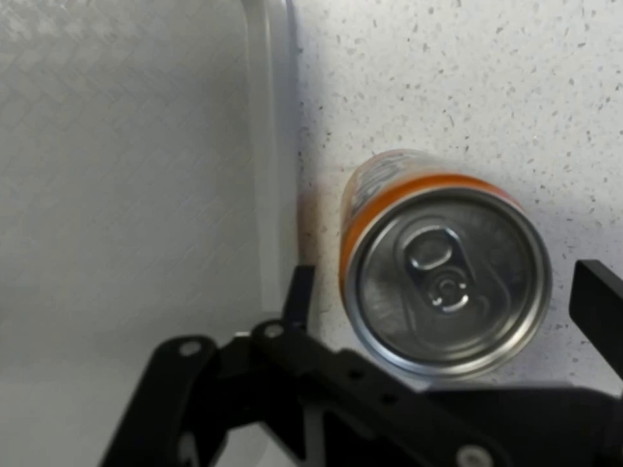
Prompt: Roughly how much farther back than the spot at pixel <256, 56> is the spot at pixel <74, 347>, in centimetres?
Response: 4.3 cm

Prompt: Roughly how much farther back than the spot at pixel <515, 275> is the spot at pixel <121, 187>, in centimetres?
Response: 10.4 cm

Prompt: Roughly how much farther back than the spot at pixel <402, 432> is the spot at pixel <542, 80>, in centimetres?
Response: 12.7 cm

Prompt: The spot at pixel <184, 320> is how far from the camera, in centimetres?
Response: 23.8 cm

